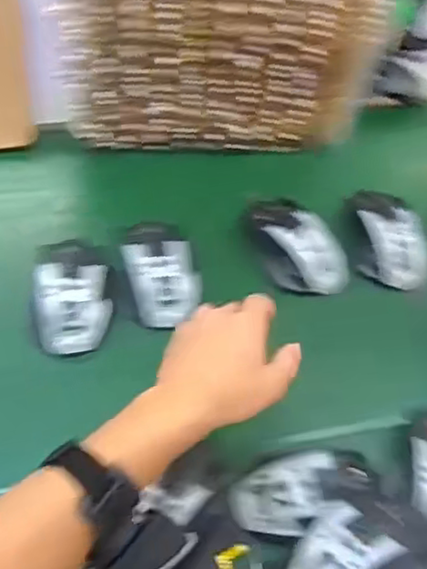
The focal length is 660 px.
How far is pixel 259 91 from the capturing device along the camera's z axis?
696 mm

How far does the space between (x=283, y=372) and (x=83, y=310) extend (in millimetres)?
201

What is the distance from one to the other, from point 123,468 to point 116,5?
0.417 meters

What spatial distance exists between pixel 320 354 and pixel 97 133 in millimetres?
354

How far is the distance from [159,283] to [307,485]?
221 mm

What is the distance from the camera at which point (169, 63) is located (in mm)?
652

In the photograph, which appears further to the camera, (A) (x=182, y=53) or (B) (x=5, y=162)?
(B) (x=5, y=162)

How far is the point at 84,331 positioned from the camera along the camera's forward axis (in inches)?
22.76

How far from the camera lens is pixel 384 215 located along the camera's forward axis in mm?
699

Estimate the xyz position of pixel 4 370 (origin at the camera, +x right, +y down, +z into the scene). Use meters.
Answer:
(-0.237, 0.098, 0.726)

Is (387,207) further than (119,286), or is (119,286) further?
(387,207)

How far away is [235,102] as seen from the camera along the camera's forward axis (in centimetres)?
70.1

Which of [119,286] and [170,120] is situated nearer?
[119,286]

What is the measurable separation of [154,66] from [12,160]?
19.4 cm

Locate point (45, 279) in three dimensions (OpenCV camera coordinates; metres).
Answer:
(-0.148, -0.003, 0.573)

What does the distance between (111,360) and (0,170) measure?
0.252 m

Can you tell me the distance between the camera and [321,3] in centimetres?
63.9

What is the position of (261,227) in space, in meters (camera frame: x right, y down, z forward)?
(0.046, -0.054, 0.659)

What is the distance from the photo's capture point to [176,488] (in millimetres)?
478

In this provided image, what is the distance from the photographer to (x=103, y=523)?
365mm

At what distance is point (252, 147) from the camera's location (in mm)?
773
